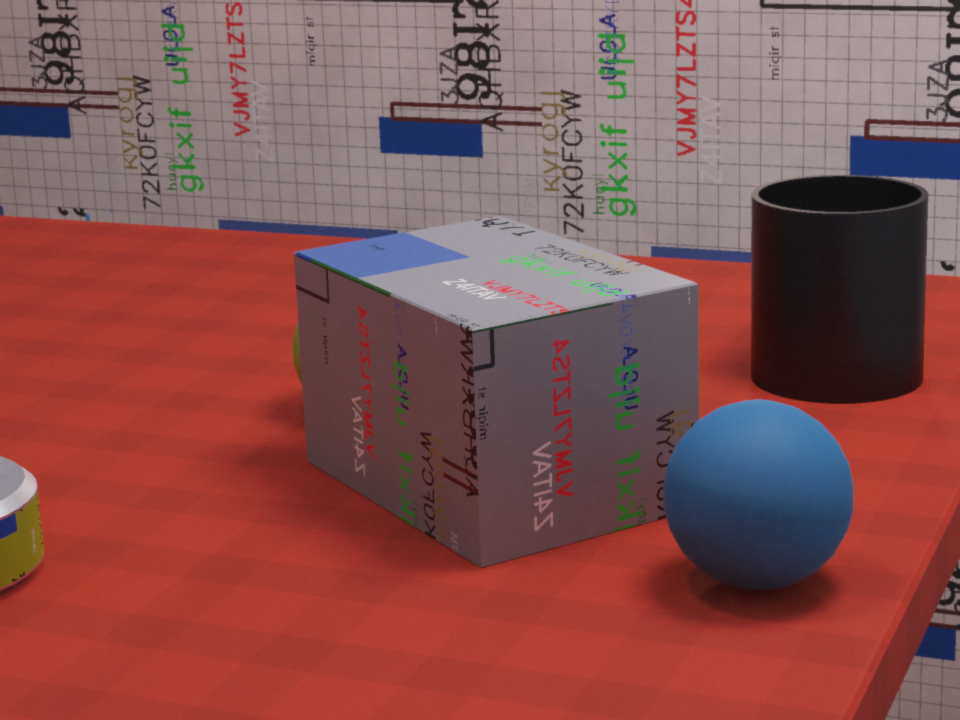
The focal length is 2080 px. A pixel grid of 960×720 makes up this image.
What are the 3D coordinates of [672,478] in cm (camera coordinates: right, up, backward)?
(6.7, -4.1, -72.3)

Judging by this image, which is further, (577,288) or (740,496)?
(577,288)

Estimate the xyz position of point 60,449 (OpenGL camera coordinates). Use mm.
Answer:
(-183, -39, -908)

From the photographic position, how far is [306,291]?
0.850m

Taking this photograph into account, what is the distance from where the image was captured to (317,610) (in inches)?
28.89

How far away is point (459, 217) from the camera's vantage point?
1475mm

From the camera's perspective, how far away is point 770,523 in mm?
701

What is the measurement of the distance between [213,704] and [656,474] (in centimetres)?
21.1

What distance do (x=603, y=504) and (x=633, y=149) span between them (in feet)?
2.159

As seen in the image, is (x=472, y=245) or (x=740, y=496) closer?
(x=740, y=496)

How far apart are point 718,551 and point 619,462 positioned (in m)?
0.084

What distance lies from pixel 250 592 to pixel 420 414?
93 millimetres

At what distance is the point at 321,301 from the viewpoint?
0.839 meters

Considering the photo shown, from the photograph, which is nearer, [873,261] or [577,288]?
[577,288]

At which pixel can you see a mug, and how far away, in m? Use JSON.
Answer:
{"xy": [838, 288], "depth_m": 0.913}

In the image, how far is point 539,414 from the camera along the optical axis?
29.95 inches

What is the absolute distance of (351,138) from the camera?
1.489 meters

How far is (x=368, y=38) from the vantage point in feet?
4.795
